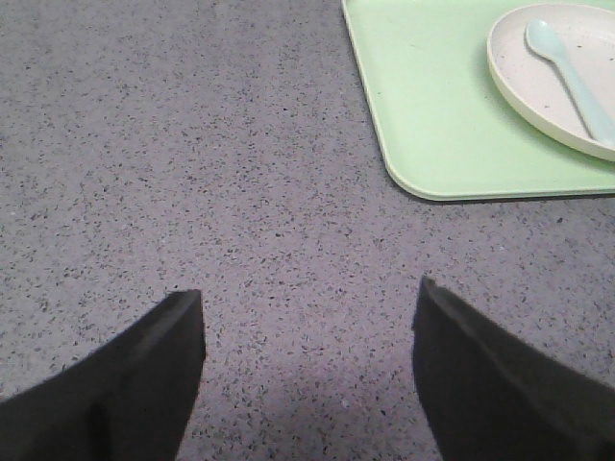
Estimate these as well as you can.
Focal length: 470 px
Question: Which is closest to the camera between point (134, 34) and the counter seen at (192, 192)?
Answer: That would be the counter seen at (192, 192).

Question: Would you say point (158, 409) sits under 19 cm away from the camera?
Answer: Yes.

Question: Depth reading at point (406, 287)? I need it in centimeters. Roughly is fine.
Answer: The camera is 28 cm from point (406, 287).

